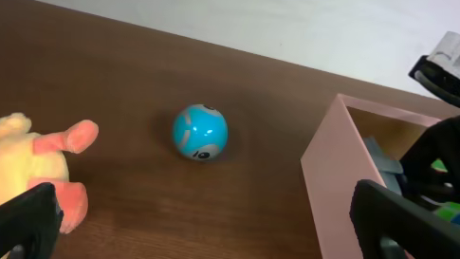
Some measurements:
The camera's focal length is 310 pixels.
Input: If the plush and the blue ball traded places, would the blue ball end up to the left or right of the plush?
Output: left
Input: Of the gripper's left or right sides in the wrist camera view, which one lacks the plush?
Output: right
